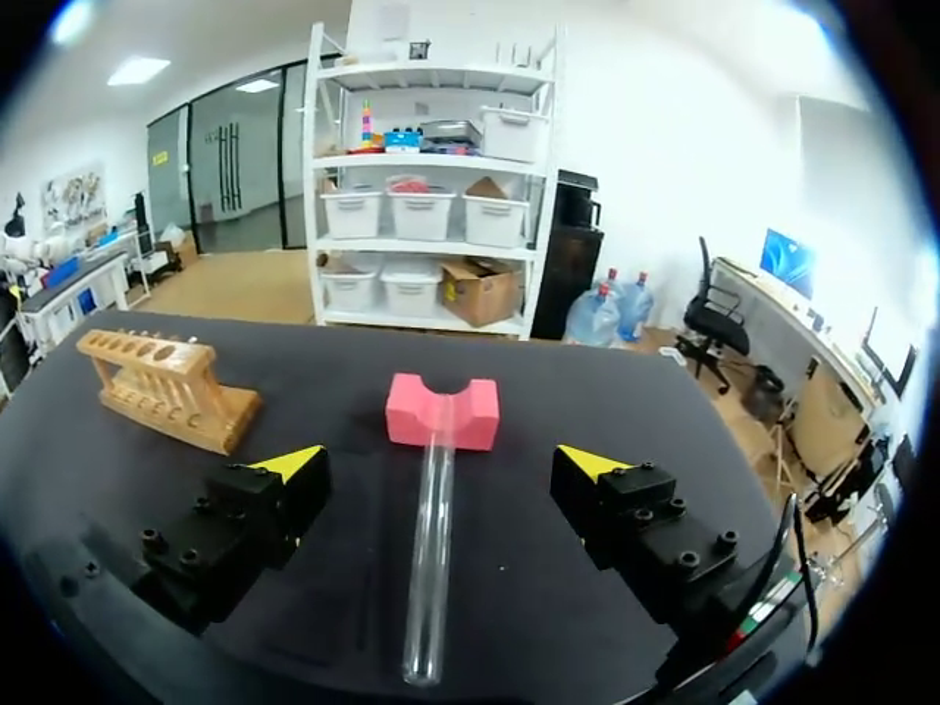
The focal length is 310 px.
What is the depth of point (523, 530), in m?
0.174
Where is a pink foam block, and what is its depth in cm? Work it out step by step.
Position in the image: (413, 410)
Opposite edges: (386, 408), (497, 416)
Size in pixels = √((497 - 386)² + (416 - 408)²) = 111 px
Physical size ≈ 7.9 cm
Depth = focal length · physical size / size in pixels = 310 · 7.9 / 111 = 22.1 cm
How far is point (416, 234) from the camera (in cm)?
137.8
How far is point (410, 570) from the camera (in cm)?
14.6
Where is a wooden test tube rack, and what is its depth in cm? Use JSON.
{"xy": [213, 411], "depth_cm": 19.0}
